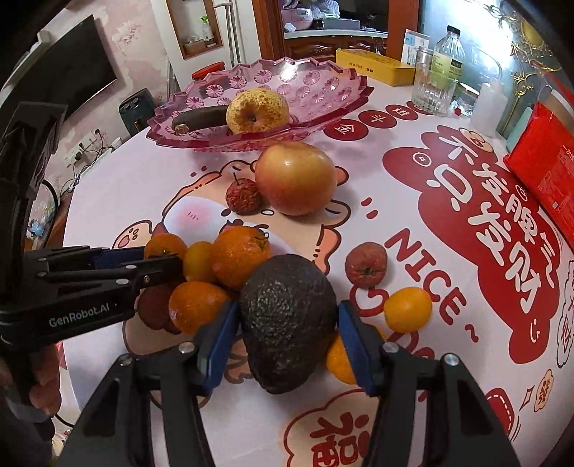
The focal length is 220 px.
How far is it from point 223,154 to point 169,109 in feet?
0.369

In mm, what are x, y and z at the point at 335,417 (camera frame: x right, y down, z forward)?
(33, 116, 114)

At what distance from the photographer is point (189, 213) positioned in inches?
8.11

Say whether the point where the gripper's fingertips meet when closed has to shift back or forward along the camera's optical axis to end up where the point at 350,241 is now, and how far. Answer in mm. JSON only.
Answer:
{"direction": "forward", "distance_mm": 46}

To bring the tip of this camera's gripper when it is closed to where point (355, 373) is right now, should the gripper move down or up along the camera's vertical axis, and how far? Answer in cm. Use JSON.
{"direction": "down", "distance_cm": 1.8}

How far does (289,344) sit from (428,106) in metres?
0.432

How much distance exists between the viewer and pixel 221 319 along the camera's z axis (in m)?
0.099

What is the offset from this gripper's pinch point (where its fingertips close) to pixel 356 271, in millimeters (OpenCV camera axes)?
(45, -21, 12)

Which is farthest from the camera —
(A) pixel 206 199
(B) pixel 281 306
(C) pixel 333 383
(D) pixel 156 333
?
(A) pixel 206 199

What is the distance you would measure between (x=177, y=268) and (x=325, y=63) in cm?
33.9

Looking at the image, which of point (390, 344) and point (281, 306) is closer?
point (390, 344)

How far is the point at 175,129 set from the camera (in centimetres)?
18.3

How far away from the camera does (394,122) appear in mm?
261

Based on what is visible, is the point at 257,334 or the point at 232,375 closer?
the point at 257,334

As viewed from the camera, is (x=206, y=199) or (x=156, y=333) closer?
(x=156, y=333)

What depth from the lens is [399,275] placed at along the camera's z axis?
15.8 cm

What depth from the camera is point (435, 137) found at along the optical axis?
242mm

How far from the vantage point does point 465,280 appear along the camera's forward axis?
147mm

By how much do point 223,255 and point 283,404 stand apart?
0.362 ft

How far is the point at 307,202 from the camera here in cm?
15.9

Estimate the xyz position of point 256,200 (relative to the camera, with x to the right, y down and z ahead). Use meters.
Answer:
(-0.027, -0.040, 0.185)

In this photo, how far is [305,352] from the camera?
0.104 m

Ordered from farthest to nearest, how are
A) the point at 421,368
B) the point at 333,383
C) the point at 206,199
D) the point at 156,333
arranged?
1. the point at 206,199
2. the point at 156,333
3. the point at 333,383
4. the point at 421,368

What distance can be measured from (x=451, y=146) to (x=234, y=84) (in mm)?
355

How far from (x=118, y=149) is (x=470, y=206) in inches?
23.69

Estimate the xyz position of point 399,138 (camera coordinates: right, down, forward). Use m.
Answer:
(0.150, -0.146, 0.240)

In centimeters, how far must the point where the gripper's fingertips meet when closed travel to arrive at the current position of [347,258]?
5.4
